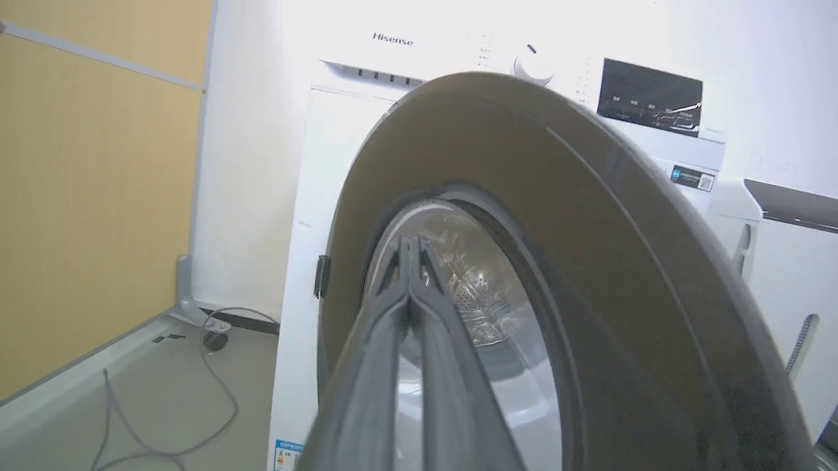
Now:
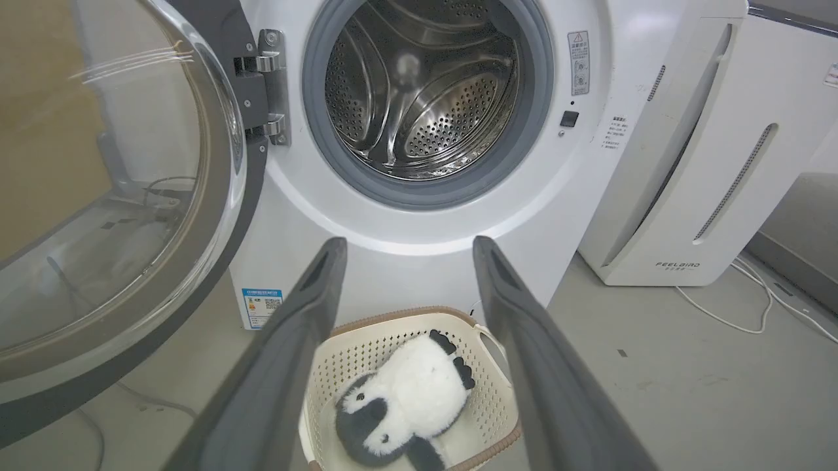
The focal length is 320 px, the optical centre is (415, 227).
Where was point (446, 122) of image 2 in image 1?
[486, 283]
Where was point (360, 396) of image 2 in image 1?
out of view
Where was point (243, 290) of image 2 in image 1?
[277, 442]
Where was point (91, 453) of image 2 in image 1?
out of view
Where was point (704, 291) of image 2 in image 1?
out of view
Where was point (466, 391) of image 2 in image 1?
out of view
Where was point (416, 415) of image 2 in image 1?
out of view
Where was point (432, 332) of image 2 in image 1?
out of view
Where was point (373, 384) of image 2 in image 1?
out of view
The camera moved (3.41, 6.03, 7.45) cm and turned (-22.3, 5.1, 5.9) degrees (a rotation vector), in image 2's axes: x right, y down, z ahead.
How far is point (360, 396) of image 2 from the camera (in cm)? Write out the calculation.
Match in image 1: out of view, so can't triangulate
Depth by eye ≈ 47.7 cm
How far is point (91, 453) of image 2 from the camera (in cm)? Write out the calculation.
Match in image 1: out of view, so can't triangulate
Depth by eye ≈ 44.3 cm
